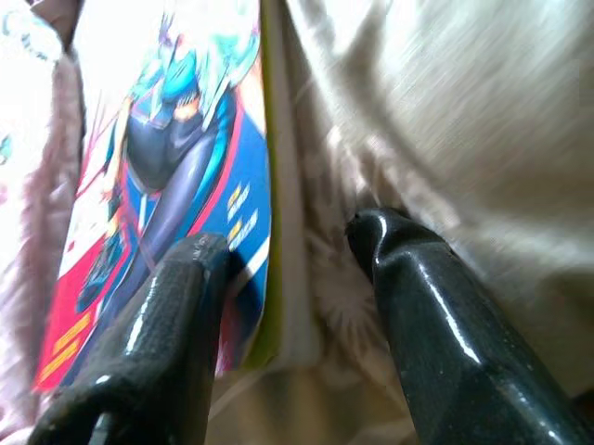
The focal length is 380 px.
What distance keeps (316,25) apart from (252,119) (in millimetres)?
35

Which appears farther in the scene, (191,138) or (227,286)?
(191,138)

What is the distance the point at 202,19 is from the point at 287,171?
0.092 meters

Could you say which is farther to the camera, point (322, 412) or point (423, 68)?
point (322, 412)

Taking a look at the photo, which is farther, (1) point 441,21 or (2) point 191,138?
(2) point 191,138

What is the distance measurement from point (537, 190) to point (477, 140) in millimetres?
14

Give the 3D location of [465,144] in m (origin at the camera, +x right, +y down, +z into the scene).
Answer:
(0.033, -0.015, 0.072)

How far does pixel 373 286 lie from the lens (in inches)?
3.76

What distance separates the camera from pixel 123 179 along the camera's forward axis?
178 millimetres

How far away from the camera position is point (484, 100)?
0.068 m

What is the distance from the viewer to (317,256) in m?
0.106

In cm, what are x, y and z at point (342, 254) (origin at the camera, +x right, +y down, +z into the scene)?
(1.3, 1.0, 10.5)

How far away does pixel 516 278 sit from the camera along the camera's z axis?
2.86 inches

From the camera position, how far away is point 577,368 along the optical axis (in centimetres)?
6.9

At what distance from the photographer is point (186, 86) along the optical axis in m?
0.154

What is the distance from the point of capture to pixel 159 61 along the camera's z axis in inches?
7.23

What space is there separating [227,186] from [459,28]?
0.075 meters

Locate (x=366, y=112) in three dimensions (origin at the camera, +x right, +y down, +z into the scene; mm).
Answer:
(19, -28, 97)

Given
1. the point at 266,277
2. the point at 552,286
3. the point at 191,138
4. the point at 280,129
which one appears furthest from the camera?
the point at 191,138

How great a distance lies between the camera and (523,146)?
65 millimetres

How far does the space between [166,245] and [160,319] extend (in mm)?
76

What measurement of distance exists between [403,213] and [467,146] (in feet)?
0.073

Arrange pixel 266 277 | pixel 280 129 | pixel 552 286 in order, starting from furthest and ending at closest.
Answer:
pixel 280 129 > pixel 266 277 > pixel 552 286
